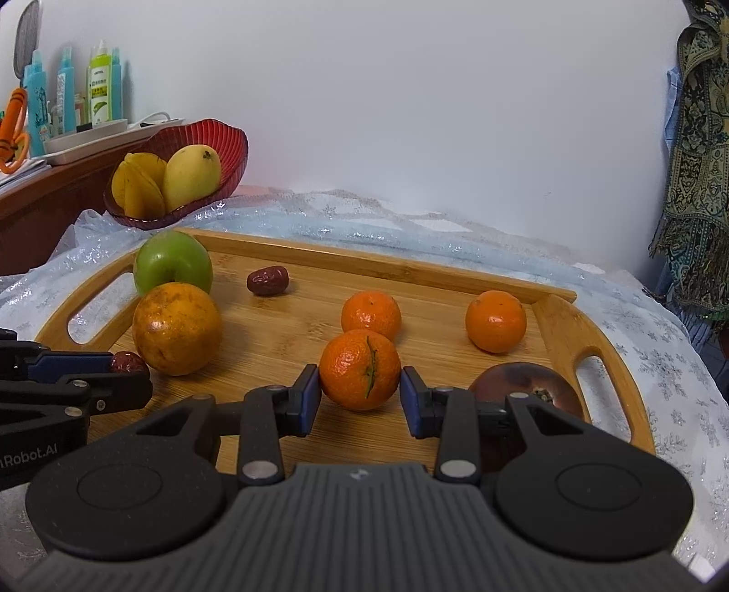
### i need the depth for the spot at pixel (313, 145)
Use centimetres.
55.2

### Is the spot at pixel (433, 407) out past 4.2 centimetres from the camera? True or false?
true

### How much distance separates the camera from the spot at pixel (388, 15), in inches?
16.0

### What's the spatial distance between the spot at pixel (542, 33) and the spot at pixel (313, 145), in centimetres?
44.3

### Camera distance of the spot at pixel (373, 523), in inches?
1.7

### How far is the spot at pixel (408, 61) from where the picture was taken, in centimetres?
44.3

